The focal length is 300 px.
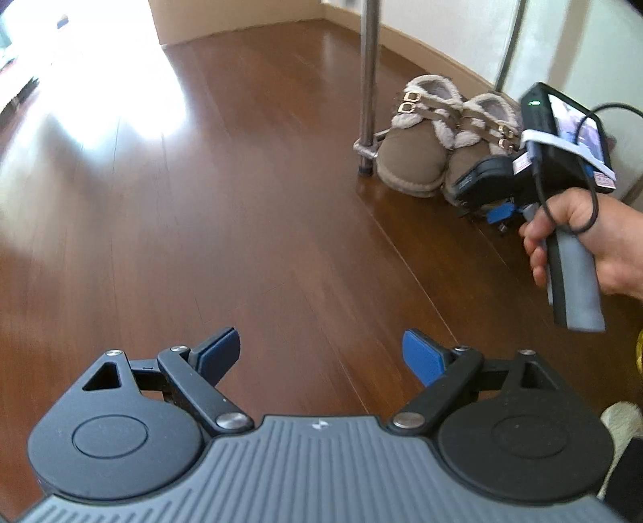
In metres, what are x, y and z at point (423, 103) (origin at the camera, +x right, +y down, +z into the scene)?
(0.133, -0.214, 0.342)

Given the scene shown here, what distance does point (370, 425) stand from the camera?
6.1cm

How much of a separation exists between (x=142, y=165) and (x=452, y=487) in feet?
2.344

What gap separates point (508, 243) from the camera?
0.419 meters

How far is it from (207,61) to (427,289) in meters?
1.022

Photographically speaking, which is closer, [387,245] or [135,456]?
[135,456]

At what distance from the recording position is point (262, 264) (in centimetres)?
42.0

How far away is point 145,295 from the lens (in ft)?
1.324

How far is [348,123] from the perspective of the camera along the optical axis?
0.570 metres

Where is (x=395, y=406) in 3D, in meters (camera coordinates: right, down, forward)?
(0.086, 0.170, 0.323)

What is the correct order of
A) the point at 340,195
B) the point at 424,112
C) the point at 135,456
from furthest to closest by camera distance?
1. the point at 340,195
2. the point at 424,112
3. the point at 135,456

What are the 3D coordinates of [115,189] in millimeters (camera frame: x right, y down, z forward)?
(-455, -164, 522)

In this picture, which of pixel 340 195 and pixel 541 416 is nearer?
pixel 541 416

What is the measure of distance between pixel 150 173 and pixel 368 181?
1.465 feet

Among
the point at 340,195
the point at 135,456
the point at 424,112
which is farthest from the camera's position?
the point at 340,195

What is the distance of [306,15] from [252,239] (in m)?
1.142

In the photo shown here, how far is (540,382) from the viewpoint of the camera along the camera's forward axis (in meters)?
0.074

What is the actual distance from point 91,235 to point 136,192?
0.435ft

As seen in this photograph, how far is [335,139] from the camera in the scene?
54.4 cm

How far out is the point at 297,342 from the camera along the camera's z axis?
0.366m

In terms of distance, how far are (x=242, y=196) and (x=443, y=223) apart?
1.091 feet

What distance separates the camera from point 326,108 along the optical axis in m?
0.600
